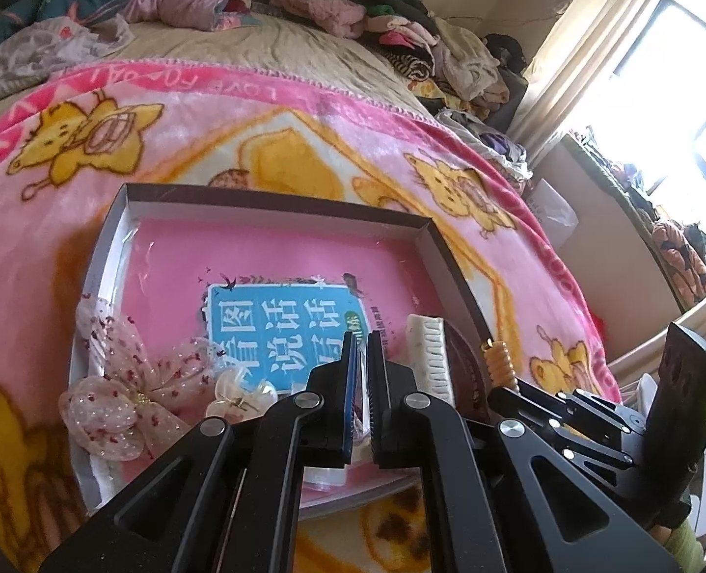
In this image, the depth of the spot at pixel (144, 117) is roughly eleven inches.
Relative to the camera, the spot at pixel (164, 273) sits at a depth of eight inches.
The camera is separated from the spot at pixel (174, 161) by ten inches.
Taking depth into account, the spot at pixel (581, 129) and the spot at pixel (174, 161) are eighty-five inches apart.
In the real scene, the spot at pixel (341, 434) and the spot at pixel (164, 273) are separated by seven inches, point to point.
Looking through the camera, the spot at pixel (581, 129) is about fifty-two inches away.
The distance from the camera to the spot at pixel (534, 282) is sixteen inches.
